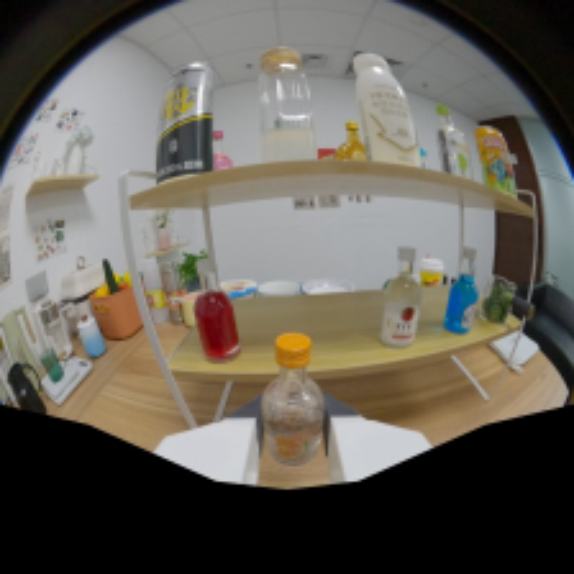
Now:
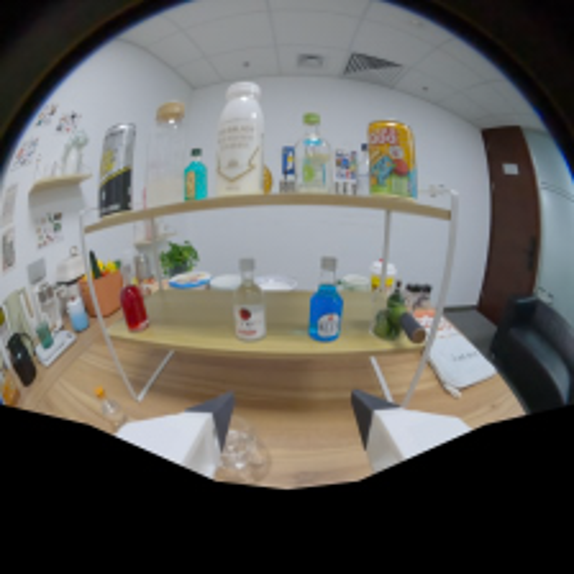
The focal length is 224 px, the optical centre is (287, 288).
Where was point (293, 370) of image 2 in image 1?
[384, 376]
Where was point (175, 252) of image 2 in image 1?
[191, 263]
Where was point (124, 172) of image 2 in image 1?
[205, 120]
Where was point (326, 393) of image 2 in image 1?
[426, 393]
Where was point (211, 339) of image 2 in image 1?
[355, 354]
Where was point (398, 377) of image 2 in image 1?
[475, 365]
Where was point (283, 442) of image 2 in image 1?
hidden
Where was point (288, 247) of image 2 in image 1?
[305, 252]
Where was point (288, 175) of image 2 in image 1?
hidden
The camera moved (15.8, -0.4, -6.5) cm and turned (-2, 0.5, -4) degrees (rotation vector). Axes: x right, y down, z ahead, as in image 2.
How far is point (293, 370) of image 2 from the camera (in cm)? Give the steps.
Same point in image 1: (384, 376)
Lens distortion: too large to triangulate
Depth by eye ≈ 44.7 cm
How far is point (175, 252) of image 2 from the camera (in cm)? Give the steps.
Same point in image 1: (191, 263)
Lens distortion: too large to triangulate
Depth by eye ≈ 138.2 cm
